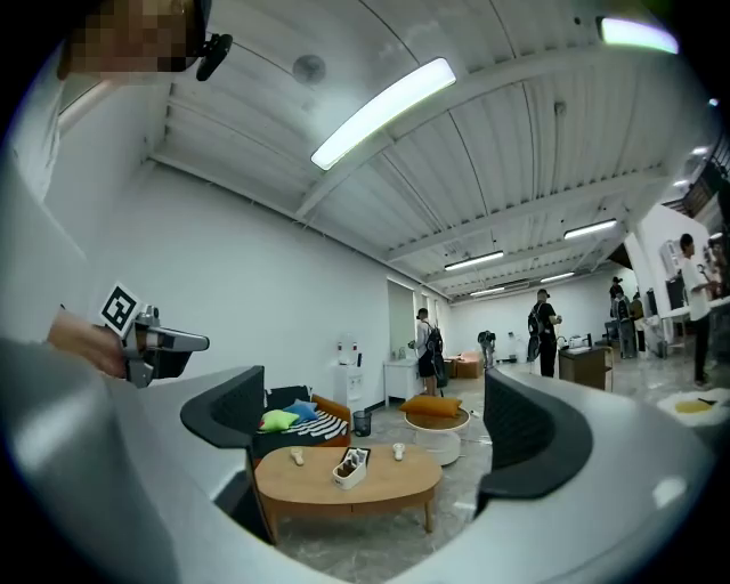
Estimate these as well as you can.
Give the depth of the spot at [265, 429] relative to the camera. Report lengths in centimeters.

104.1 cm

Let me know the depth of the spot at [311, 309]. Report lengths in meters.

2.151 m

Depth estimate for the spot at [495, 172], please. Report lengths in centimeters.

152.5 cm

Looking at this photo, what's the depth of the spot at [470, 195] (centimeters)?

193.3 cm

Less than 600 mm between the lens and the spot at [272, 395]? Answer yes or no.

no

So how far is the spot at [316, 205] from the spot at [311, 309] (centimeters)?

138.7 cm

